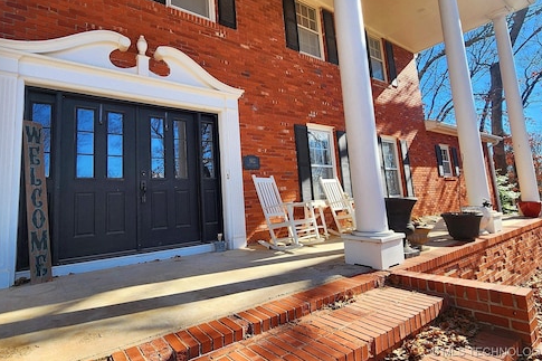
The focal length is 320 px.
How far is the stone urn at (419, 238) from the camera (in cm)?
332.4
